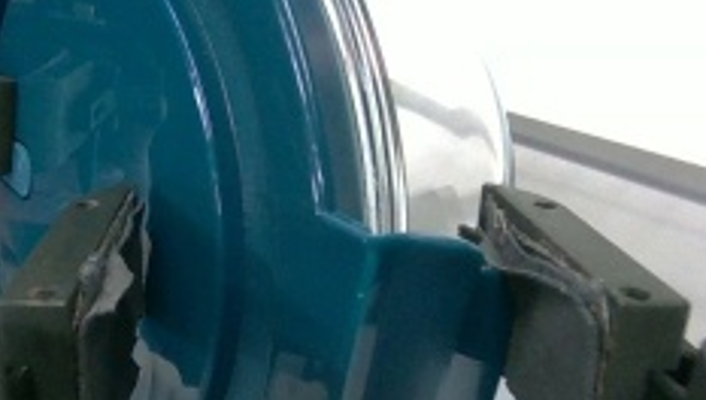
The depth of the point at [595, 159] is 39.5 cm.
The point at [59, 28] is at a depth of 12.6 cm.
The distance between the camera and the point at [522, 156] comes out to 41.3 cm.
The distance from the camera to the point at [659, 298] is 7.0 cm.
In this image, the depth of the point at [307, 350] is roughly 7.3 cm.
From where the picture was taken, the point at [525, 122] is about 42.6 cm away.
